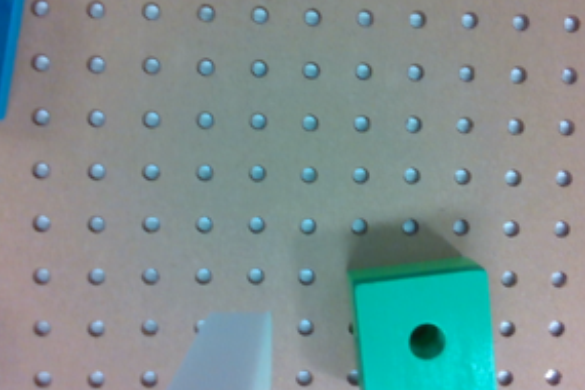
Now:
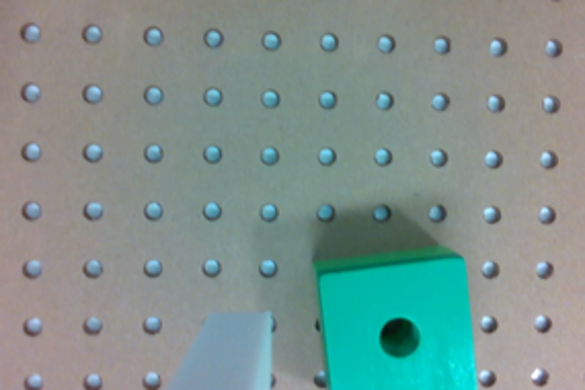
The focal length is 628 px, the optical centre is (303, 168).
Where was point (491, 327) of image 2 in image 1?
[509, 331]
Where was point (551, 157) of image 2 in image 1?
[566, 175]
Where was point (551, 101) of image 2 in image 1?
[566, 124]
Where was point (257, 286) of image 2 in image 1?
[297, 292]
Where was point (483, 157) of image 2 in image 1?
[503, 175]
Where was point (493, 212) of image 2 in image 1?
[512, 226]
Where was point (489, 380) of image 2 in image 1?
[507, 380]
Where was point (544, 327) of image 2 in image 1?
[558, 331]
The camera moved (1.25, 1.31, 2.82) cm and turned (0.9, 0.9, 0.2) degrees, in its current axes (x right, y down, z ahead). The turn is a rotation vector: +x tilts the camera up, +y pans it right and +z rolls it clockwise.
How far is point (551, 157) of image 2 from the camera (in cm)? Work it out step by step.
Same point in image 1: (566, 175)
Lens distortion: small
Without the rotation = (566, 175) rotated by (-0.9, -0.9, -0.2) degrees = (555, 184)
Shift in y = 184 - 157 = 27 px
Pixels from centre = 184 - 168 = 16 px
Depth = (focal length * move down - pixels from centre * move ahead) / shift = (628 * 1.31 - 16 * 2.82) / 27 = (822.68 - 45.12) / 27 = 777.56 / 27 = 28.8 cm
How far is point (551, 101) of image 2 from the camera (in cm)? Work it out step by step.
Same point in image 1: (566, 124)
Lens distortion: small
Without the rotation = (566, 124) rotated by (-0.9, -0.9, -0.2) degrees = (554, 133)
Shift in y = 133 - 101 = 32 px
Pixels from centre = 133 - 168 = -35 px
Depth = (focal length * move down - pixels from centre * move ahead) / shift = (628 * 1.31 - (-35) * 2.82) / 32 = (822.68 - (-98.7)) / 32 = 921.38 / 32 = 28.8 cm
